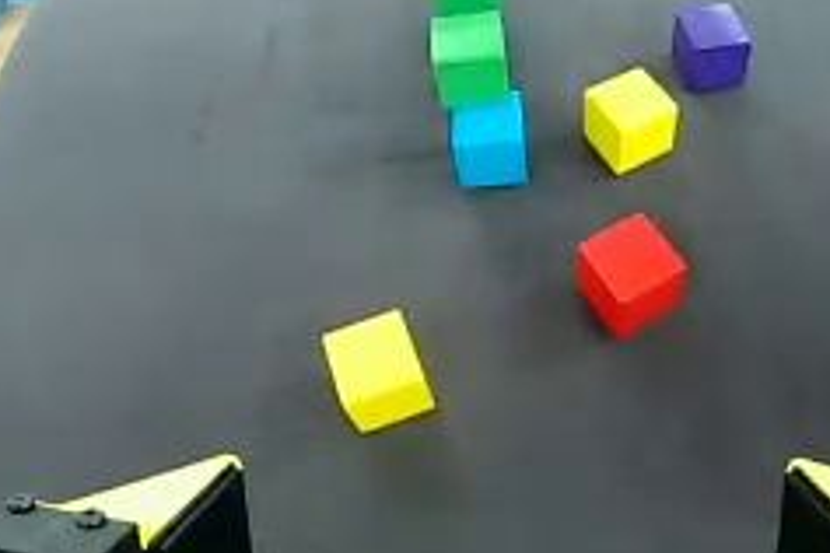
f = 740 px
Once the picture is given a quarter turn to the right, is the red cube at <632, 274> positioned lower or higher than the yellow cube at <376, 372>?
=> lower
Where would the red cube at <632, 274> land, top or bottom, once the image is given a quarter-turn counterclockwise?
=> top
